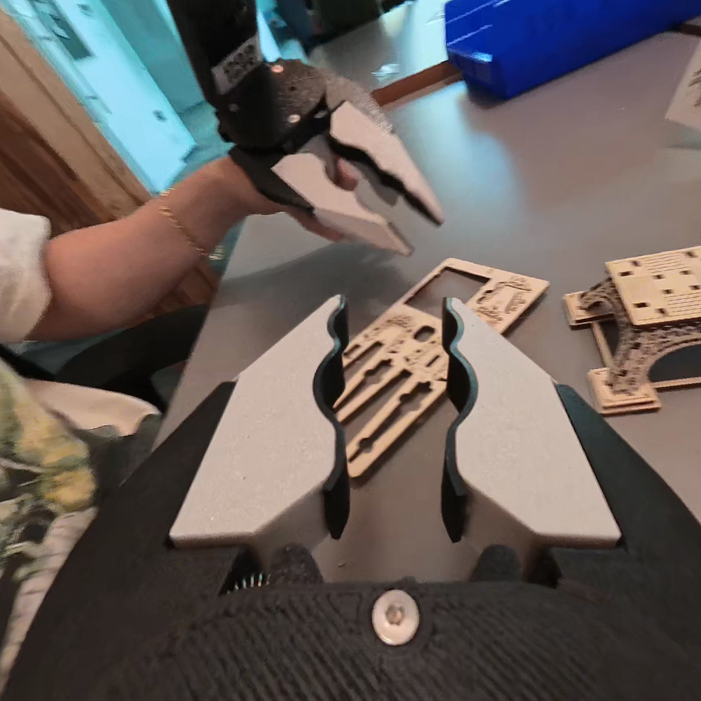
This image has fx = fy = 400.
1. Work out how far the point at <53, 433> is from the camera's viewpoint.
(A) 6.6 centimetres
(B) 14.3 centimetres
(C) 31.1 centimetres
C
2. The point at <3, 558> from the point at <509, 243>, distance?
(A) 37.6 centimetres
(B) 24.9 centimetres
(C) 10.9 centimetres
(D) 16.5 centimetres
A
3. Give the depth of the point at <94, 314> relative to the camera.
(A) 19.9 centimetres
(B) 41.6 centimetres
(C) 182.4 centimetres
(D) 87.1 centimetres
B
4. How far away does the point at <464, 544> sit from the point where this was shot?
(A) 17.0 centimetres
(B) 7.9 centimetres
A
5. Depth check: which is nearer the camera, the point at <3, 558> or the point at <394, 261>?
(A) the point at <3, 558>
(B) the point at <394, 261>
A
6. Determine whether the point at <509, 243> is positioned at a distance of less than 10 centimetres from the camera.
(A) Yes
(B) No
B
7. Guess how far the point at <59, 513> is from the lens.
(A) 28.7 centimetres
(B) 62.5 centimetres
A
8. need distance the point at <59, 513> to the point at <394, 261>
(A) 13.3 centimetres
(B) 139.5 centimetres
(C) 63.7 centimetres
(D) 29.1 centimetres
D
